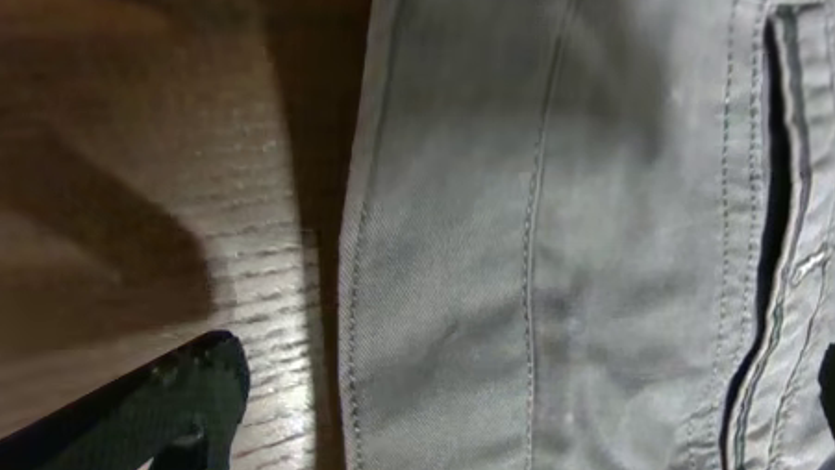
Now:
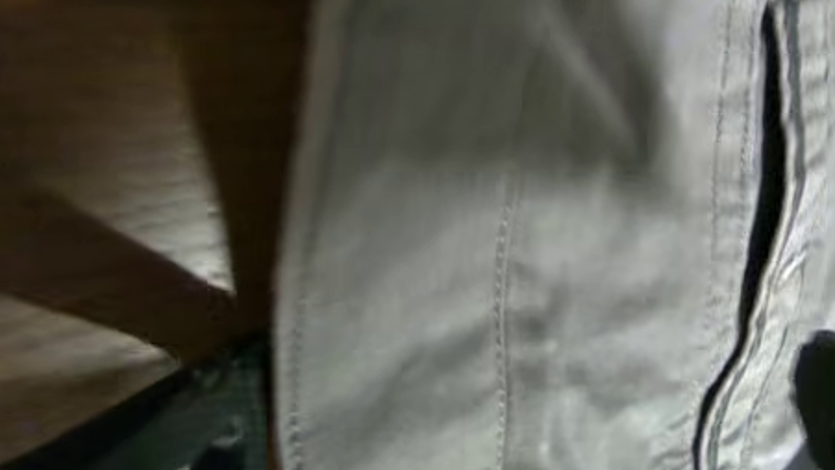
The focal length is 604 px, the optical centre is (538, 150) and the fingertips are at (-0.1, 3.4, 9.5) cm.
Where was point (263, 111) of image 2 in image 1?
[336, 117]
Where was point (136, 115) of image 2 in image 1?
[235, 121]
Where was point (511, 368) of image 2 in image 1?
[537, 342]
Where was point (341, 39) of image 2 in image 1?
[387, 48]
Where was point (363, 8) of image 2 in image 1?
[404, 25]
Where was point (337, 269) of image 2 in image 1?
[388, 237]
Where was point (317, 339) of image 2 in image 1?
[371, 298]
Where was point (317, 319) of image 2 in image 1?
[371, 280]
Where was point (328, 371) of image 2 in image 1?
[380, 327]
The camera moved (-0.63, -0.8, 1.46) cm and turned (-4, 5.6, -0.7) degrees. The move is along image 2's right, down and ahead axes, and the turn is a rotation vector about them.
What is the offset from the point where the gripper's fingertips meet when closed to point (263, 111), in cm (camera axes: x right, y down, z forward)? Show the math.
In image 1: (336, 117)
Lens distortion: small
Without the rotation = (336, 117) rotated by (4, -5.6, 0.7) degrees = (267, 69)
Shift in y = 69 - 111 = -42 px
Pixels from centre = 69 - 150 = -81 px
Depth = (focal length × move down - pixels from centre × move ahead) / shift = (604 × (-0.8) - (-81) × 1.46) / (-42) = (-483.2 - (-118.26)) / (-42) = -364.94 / (-42) = 8.7 cm
Right of the camera = (x - centre x) × depth / focal length = (263 - 538) × 8.7 / 604 = -4.0 cm
Down from the camera = (y - centre y) × depth / focal length = (111 - 150) × 8.7 / 604 = -0.6 cm
From the fingertips = (right, down, depth) - fingertips = (-4.0, -0.6, 8.7) - (-0.1, 3.4, 9.5) = (-3.9, -4.0, -0.8) cm
Between the fingers? no
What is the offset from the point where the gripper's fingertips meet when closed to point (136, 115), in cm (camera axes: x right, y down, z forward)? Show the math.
In image 1: (235, 121)
Lens distortion: small
Without the rotation = (235, 121) rotated by (4, -5.6, 0.7) degrees = (155, 71)
Shift in y = 71 - 115 = -44 px
Pixels from centre = 71 - 150 = -79 px
Depth = (focal length × move down - pixels from centre × move ahead) / shift = (604 × (-0.8) - (-79) × 1.46) / (-44) = (-483.2 - (-115.34)) / (-44) = -367.86 / (-44) = 8.4 cm
Right of the camera = (x - centre x) × depth / focal length = (136 - 538) × 8.4 / 604 = -5.6 cm
Down from the camera = (y - centre y) × depth / focal length = (115 - 150) × 8.4 / 604 = -0.5 cm
From the fingertips = (right, down, depth) - fingertips = (-5.6, -0.5, 8.4) - (-0.1, 3.4, 9.5) = (-5.5, -3.9, -1.1) cm
Between the fingers? no
